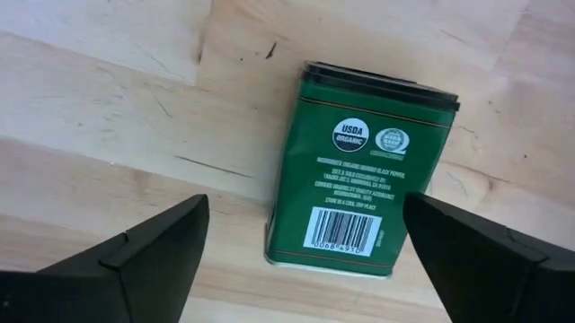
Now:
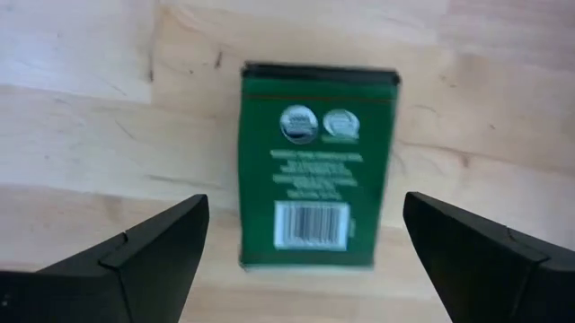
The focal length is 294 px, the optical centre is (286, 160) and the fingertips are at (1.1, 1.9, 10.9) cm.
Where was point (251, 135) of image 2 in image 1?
[301, 139]
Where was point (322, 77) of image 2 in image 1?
[384, 93]
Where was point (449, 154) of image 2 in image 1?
[477, 176]
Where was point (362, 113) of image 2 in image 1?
[414, 133]
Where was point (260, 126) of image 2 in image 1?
[312, 132]
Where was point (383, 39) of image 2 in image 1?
[441, 56]
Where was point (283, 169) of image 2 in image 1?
[326, 175]
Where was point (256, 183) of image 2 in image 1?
[297, 185]
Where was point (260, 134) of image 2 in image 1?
[311, 139]
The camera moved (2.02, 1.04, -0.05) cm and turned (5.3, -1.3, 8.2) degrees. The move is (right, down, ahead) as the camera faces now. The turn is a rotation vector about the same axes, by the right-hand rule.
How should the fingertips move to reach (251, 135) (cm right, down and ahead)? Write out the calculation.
Same point in image 1: (301, 139)
Lens distortion: small
Without the rotation = (301, 139) rotated by (-5.3, 1.3, -8.2) degrees = (306, 164)
Shift in x = 306 - 251 = 55 px
Pixels from centre = 306 - 286 = 20 px
Depth = (focal length × move right - pixels from centre × move ahead) / shift = (294 × 2.02 - 20 × (-0.05)) / 55 = (593.88 - (-1)) / 55 = 594.88 / 55 = 10.8 cm
Right of the camera = (x - centre x) × depth / focal length = (251 - 286) × 10.8 / 294 = -1.3 cm
Down from the camera = (y - centre y) × depth / focal length = (135 - 160) × 10.8 / 294 = -0.9 cm
From the fingertips = (right, down, depth) - fingertips = (-1.3, -0.9, 10.8) - (1.1, 1.9, 10.9) = (-2.4, -2.8, -0.1) cm
Is that point where the fingertips would close? no
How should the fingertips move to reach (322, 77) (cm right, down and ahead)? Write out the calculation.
Same point in image 1: (384, 93)
Lens distortion: small
Without the rotation = (384, 93) rotated by (-5.3, 1.3, -8.2) degrees = (381, 107)
Shift in x = 381 - 322 = 59 px
Pixels from centre = 381 - 286 = 95 px
Depth = (focal length × move right - pixels from centre × move ahead) / shift = (294 × 2.02 - 95 × (-0.05)) / 59 = (593.88 - (-4.75)) / 59 = 598.63 / 59 = 10.1 cm
Right of the camera = (x - centre x) × depth / focal length = (322 - 286) × 10.1 / 294 = 1.2 cm
Down from the camera = (y - centre y) × depth / focal length = (77 - 160) × 10.1 / 294 = -2.9 cm
From the fingertips = (right, down, depth) - fingertips = (1.2, -2.9, 10.1) - (1.1, 1.9, 10.9) = (0.1, -4.8, -0.8) cm
Is that point where the fingertips would close? no
